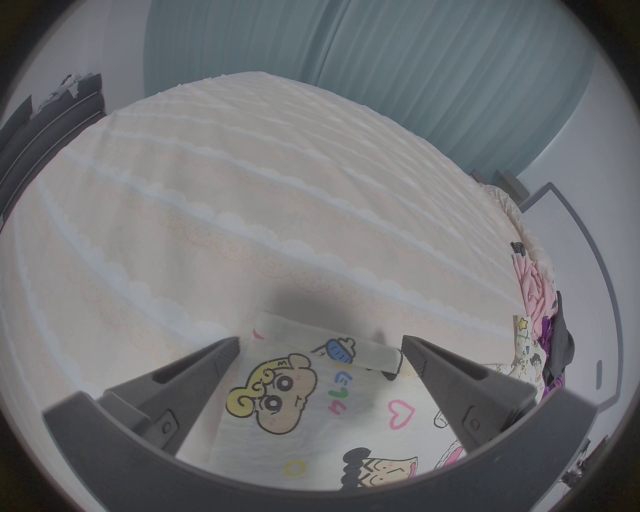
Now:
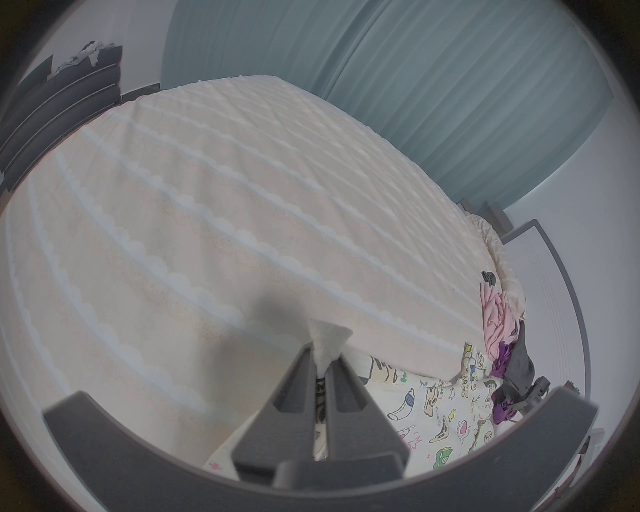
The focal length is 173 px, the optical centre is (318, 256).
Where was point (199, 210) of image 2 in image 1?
[169, 198]
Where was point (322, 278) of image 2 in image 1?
[346, 266]
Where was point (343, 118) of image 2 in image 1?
[337, 99]
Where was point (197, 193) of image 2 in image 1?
[169, 180]
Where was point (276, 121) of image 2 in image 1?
[263, 103]
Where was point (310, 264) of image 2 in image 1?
[326, 248]
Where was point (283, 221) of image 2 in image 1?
[282, 196]
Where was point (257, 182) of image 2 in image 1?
[244, 157]
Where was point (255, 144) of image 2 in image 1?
[241, 124]
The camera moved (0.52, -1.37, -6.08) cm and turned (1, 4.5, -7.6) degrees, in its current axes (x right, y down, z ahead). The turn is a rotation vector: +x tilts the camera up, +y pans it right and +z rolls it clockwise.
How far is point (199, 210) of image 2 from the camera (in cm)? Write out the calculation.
Match in image 1: (169, 198)
Lens distortion: too large to triangulate
Estimated depth ≈ 16.6 cm
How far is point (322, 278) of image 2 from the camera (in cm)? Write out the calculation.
Match in image 1: (346, 266)
Lens distortion: small
Without the rotation = (346, 266) rotated by (-1, -4.5, 7.6) degrees = (331, 272)
Parallax in x = 331 - 322 = 9 px, too small to triangulate
Estimated depth ≈ 19.8 cm
